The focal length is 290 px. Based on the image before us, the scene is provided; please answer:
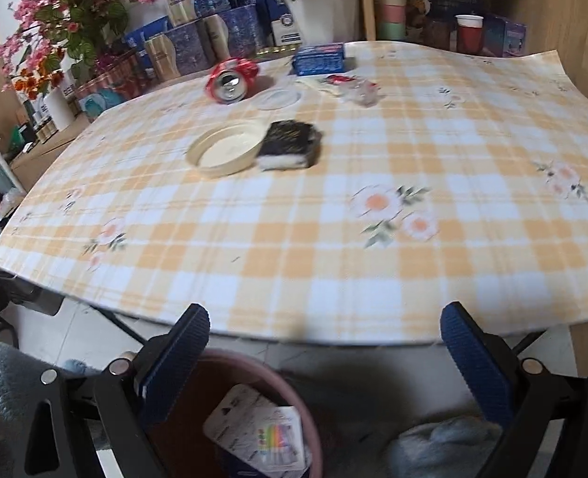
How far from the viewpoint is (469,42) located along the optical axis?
0.44 meters

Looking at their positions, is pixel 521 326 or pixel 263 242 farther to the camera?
pixel 263 242

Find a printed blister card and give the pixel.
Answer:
(258, 434)

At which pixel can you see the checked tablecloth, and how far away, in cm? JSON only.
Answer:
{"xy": [372, 254], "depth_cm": 18.4}

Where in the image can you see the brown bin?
[250, 362]

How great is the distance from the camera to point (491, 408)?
5.7 cm

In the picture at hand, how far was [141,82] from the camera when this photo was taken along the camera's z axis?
0.77 metres

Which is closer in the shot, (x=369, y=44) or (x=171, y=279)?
(x=171, y=279)

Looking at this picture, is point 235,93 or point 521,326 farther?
point 235,93

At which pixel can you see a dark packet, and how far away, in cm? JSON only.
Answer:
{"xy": [290, 145], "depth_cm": 25.5}

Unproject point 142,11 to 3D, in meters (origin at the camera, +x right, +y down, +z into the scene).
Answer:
(-0.628, -0.863, 0.744)

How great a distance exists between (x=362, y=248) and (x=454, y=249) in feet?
0.21

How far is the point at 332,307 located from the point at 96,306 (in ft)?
0.66

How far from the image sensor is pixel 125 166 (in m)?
0.35

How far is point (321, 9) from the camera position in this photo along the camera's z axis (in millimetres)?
456

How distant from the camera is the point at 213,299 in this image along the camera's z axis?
187 mm

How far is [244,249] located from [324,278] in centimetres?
6.5

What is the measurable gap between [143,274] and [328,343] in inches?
6.24

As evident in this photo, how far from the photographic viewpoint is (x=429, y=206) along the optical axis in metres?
0.20

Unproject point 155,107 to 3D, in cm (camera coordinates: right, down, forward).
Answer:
(-29.5, -26.5, 50.6)

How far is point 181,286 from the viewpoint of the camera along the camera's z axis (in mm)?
199
